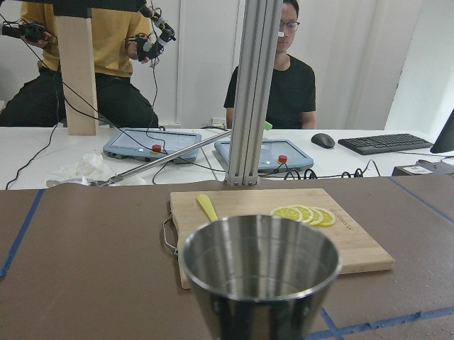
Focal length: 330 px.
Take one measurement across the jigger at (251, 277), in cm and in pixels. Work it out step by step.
Physical span ≈ 4.4 cm
Edge pixels: (189, 277), (335, 277)
Apparent span = 335 − 189 = 146 px
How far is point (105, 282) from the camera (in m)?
0.437
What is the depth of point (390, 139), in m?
1.457
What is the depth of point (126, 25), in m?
1.524
